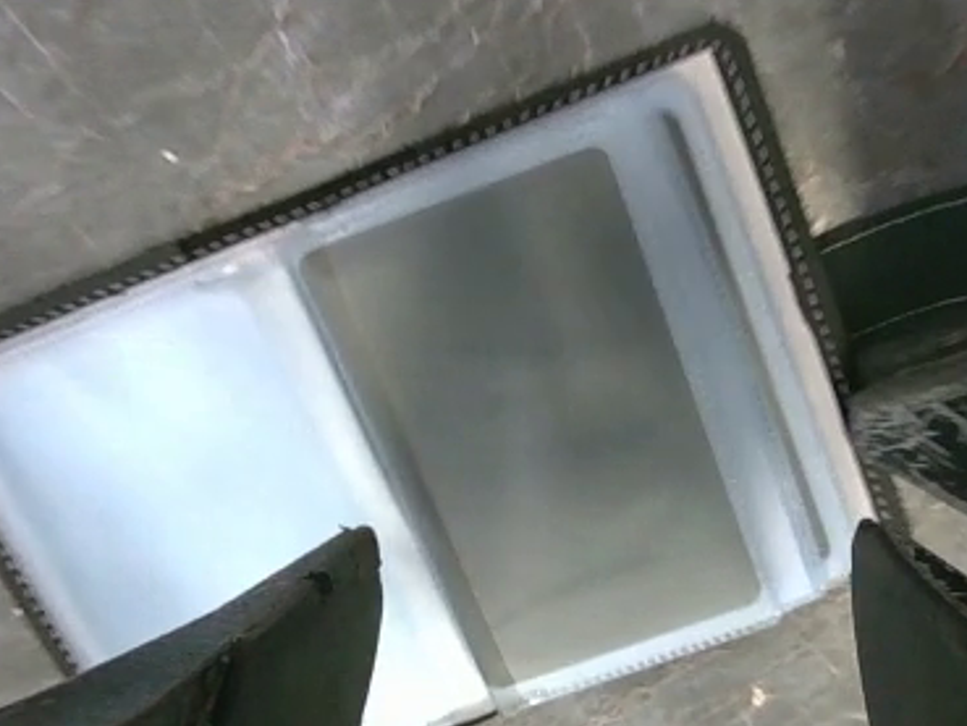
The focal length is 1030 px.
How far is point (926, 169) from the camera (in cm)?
18.1
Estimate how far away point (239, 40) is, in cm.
17.0
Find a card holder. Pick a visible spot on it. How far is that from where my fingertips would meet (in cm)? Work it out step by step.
Where the fingertips would meet: at (612, 561), depth ≈ 14.9 cm
Card holder: at (113, 449), depth ≈ 18.6 cm
Forward = object depth − fingertip depth = 18.6 − 14.9 = 3.7 cm
Right of the fingertips ≈ -9.1 cm
Down from the fingertips ≈ -1.5 cm
Total distance = √(forward² + right² + down²) = √(3.7² + (-9.1)² + (-1.5)²) = 9.9 cm
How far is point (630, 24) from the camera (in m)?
0.172
